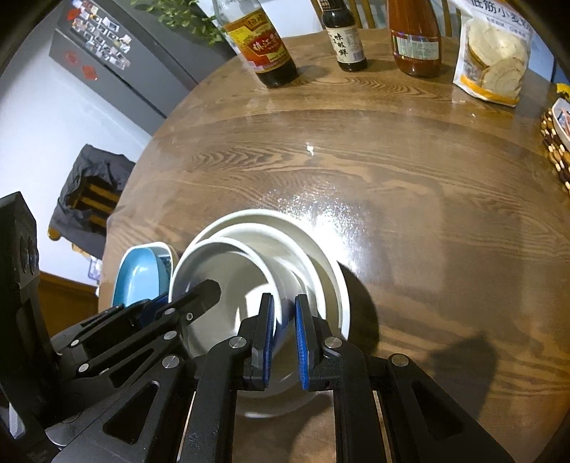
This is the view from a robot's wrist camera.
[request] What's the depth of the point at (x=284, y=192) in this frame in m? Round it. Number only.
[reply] 0.22
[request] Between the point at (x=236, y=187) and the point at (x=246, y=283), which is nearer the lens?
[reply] point at (x=246, y=283)
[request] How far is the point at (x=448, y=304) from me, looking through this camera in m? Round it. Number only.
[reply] 0.13
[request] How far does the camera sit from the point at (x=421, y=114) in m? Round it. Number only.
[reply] 0.18
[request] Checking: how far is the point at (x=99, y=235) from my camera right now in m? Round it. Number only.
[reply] 0.72
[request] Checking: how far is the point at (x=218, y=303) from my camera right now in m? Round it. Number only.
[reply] 0.16
